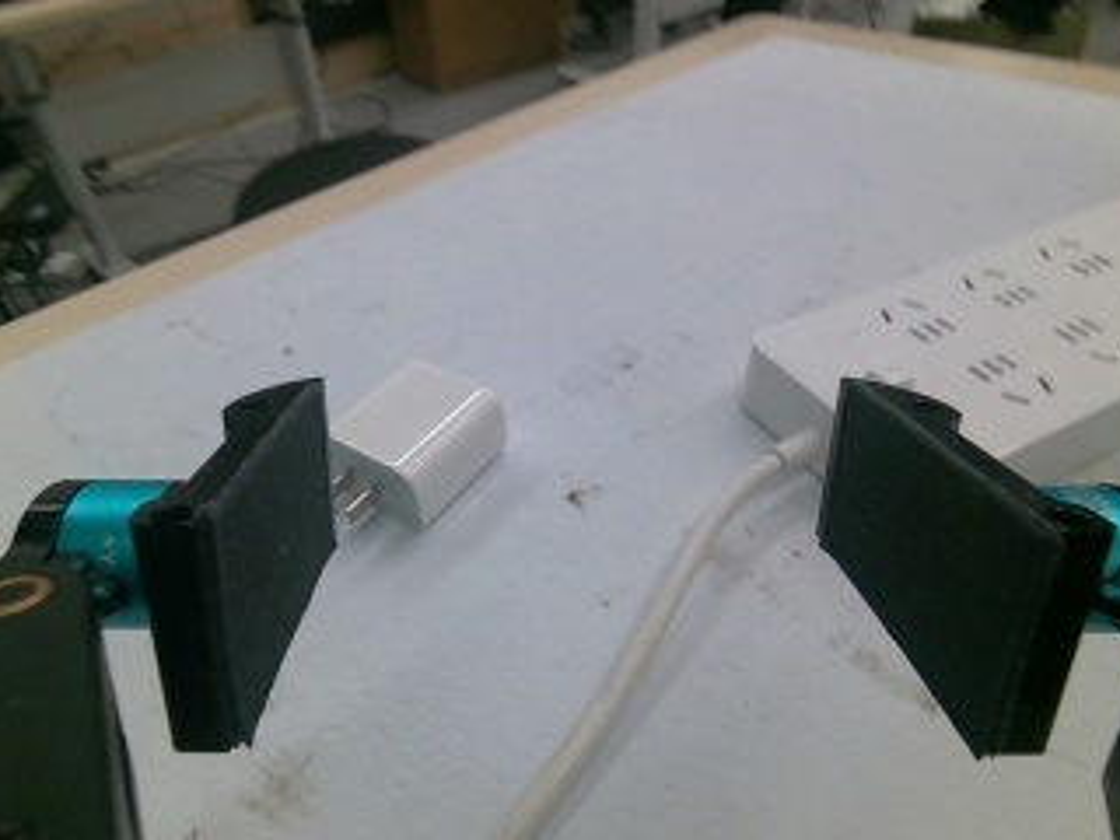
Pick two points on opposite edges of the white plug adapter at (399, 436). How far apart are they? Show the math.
True size ≈ 4.6 cm
Endpoints: (363, 400), (457, 494)
Size in pixels = √((457 - 363)² + (494 - 400)²) = 133 px
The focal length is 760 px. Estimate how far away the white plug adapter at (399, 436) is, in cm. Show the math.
Distance from the camera = focal length · true size / size in pixels = 760 · 4.6 / 133 = 26.3 cm
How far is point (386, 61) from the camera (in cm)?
264.0
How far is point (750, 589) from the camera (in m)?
0.231
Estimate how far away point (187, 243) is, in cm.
185.4
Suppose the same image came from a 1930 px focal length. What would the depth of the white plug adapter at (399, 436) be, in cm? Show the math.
Distance from the camera = focal length · true size / size in pixels = 1930 · 4.6 / 133 = 66.8 cm
